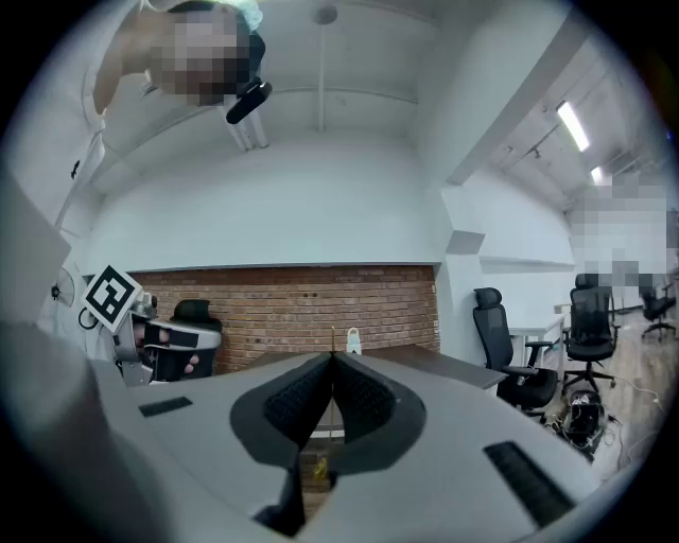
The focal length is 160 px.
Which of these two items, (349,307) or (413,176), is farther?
(413,176)

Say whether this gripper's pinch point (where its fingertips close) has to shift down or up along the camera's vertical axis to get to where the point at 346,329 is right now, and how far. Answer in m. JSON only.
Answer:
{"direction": "down", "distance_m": 0.372}

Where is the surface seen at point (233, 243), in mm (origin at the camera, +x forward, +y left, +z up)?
(1123, 822, 232)

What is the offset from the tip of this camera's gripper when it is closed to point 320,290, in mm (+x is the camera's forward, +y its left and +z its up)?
(1116, 128, -80)

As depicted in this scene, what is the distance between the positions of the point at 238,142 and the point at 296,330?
1.931 m

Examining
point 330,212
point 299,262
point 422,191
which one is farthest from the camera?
point 422,191

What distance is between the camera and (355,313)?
1197 millimetres

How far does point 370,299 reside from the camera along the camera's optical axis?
1228 mm

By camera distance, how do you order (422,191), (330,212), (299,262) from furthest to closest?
(422,191)
(330,212)
(299,262)

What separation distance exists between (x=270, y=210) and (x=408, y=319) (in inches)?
56.52

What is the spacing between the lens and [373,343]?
115.0cm

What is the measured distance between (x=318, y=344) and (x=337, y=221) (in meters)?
0.948

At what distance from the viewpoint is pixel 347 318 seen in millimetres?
1183

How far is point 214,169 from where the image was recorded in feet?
4.206

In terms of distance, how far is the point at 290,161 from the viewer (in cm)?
133.9

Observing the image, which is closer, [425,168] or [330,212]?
[330,212]

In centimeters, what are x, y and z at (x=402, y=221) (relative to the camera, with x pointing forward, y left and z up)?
(126.2, -54.0, 43.5)

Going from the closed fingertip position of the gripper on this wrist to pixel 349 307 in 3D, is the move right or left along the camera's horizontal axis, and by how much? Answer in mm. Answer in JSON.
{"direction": "right", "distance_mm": 92}

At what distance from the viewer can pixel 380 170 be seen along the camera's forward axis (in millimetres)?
1385

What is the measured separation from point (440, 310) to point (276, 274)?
4.570 feet

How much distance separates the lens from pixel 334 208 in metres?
1.242

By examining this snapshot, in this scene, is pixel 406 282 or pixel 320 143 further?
pixel 320 143

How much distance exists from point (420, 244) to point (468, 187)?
99.0 centimetres

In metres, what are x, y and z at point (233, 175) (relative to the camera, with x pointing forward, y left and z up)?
(1.271, 1.028, 0.959)

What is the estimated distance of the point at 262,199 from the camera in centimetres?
122.3

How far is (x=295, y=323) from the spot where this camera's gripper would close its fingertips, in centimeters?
113.9

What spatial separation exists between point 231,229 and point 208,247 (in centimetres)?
25.0
